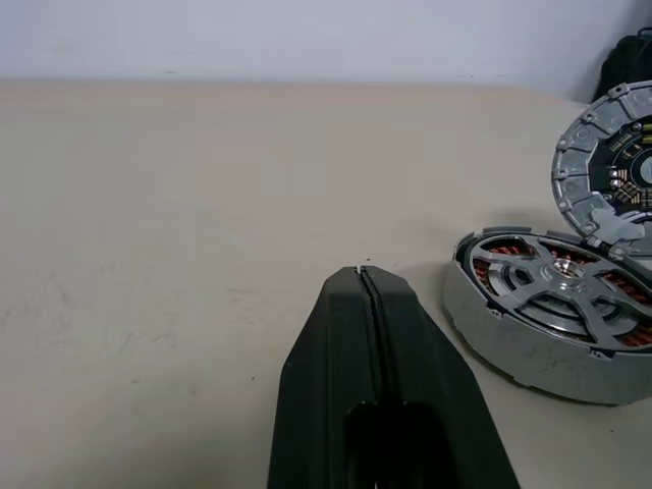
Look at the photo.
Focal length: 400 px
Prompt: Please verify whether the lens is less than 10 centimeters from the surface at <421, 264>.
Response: nope

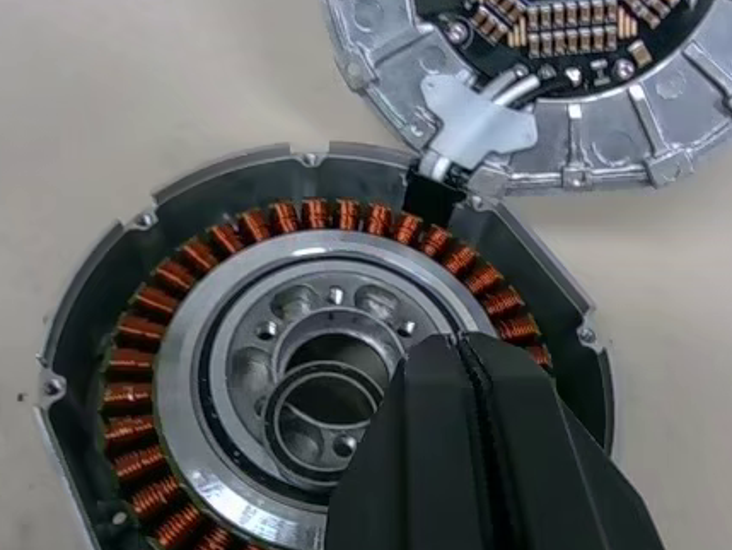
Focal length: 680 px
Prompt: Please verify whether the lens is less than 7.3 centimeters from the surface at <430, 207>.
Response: nope

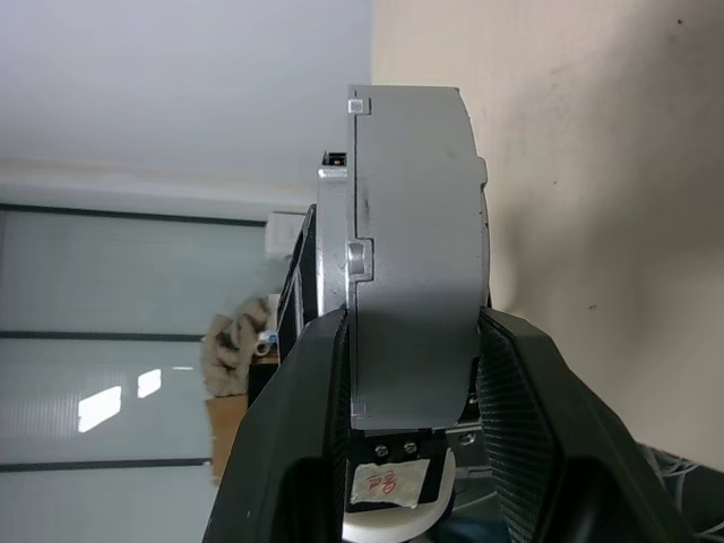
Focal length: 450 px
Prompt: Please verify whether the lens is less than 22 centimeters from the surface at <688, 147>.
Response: yep

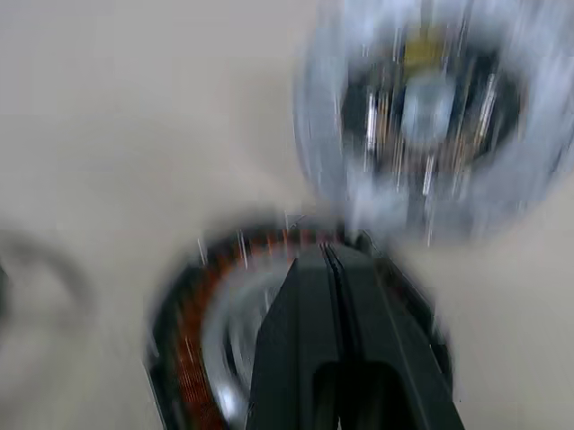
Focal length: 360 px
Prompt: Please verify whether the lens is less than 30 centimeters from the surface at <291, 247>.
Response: yep

